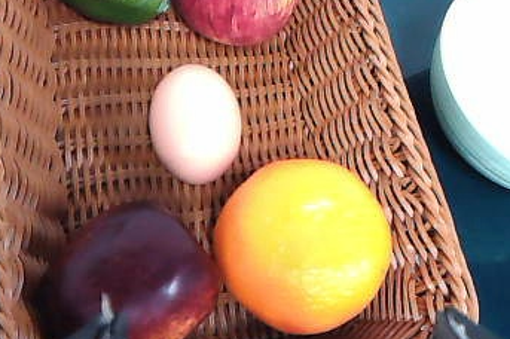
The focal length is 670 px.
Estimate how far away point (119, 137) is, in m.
0.338
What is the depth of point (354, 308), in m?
0.282
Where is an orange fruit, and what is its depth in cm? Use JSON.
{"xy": [301, 235], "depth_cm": 27.2}
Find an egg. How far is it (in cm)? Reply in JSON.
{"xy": [195, 109], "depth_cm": 31.0}
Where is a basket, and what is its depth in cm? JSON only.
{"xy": [60, 84], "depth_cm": 34.1}
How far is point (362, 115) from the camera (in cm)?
34.0
